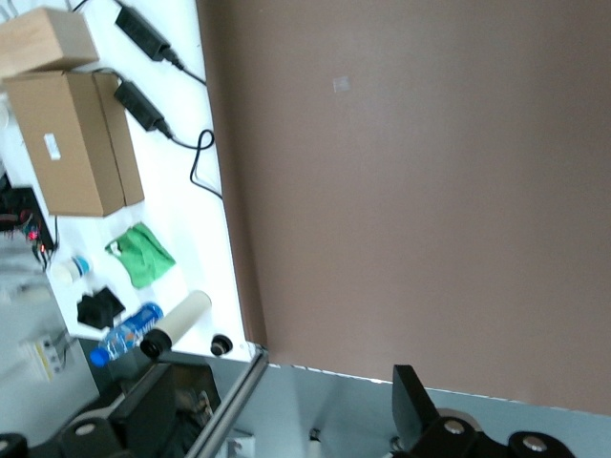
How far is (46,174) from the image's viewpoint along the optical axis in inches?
29.48

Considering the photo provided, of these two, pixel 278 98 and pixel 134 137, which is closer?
pixel 278 98

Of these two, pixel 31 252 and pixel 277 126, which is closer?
pixel 277 126

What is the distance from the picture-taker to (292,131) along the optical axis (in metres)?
0.728

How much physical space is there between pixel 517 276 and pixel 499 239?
84mm

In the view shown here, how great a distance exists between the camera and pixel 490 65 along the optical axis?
596mm

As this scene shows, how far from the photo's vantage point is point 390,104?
660 mm

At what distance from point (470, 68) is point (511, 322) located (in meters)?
0.496

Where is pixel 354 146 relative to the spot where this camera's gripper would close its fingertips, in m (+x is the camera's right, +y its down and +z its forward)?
(0.098, -0.227, 0.541)

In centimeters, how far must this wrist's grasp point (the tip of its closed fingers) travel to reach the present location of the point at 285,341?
79.2

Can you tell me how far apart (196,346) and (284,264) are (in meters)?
0.378

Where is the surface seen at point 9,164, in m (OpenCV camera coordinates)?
(-0.747, -0.170, 0.915)

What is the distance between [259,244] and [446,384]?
1.746 feet

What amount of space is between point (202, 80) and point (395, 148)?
399mm

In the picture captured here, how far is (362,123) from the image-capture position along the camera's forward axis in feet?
2.251

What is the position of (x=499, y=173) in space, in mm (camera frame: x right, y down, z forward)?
(338, -106, 650)

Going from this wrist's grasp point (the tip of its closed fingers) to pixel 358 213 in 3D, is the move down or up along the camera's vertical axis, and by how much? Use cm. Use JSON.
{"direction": "up", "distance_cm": 10.2}

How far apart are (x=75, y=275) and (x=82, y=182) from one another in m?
0.317

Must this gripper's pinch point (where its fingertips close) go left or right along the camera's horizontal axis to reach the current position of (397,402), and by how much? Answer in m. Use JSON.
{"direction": "right", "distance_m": 0.044}

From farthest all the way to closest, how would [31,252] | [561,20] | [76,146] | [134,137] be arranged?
[31,252], [134,137], [76,146], [561,20]

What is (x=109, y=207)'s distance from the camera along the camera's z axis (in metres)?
0.757

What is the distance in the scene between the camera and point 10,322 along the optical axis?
1.743 metres

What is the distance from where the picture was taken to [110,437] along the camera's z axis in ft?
0.328

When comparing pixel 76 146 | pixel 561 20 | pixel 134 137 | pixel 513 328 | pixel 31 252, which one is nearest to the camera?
pixel 561 20

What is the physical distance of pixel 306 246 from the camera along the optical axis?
0.813m

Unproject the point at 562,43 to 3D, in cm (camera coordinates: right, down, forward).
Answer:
(38.8, -29.0, 56.0)

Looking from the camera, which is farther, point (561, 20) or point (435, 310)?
point (435, 310)
